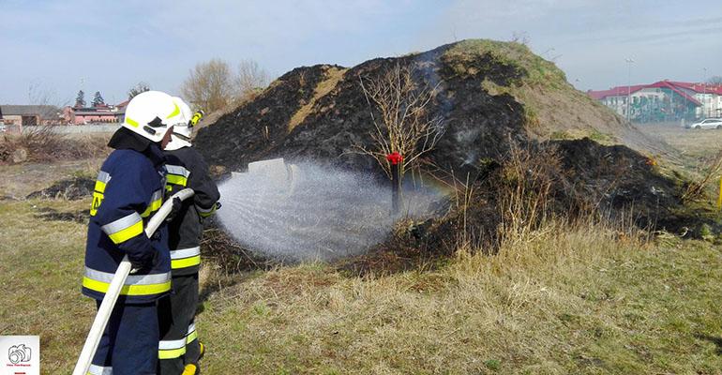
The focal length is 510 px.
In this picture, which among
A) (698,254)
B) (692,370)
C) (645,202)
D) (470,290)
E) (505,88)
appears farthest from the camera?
(505,88)

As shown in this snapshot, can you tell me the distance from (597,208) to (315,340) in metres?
5.33

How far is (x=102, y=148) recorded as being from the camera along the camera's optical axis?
18.7m

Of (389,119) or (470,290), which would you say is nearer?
(470,290)

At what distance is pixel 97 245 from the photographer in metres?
2.80

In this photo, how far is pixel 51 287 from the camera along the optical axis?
5.59 meters

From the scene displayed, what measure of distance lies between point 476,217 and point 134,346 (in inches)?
193

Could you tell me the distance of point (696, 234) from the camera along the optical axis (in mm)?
6965

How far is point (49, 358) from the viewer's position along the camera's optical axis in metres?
3.93

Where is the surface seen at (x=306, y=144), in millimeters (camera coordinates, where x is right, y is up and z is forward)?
(-1191, 927, 11172)

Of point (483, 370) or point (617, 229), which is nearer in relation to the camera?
point (483, 370)

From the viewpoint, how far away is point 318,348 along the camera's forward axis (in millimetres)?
3939

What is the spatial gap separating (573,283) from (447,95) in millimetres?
6566

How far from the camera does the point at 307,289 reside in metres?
5.13

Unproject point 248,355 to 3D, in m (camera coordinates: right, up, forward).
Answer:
(-0.85, -1.27, 3.88)

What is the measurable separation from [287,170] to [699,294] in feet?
21.2

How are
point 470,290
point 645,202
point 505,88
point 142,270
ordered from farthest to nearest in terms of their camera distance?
point 505,88
point 645,202
point 470,290
point 142,270

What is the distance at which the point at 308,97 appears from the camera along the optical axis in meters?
13.9

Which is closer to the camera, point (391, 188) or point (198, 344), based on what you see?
point (198, 344)

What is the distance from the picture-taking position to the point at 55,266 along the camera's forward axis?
6375 mm

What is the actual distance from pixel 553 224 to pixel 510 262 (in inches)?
35.6

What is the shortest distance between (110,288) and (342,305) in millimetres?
2362

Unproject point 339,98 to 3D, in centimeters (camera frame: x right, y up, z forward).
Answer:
(-51, 216, 1253)
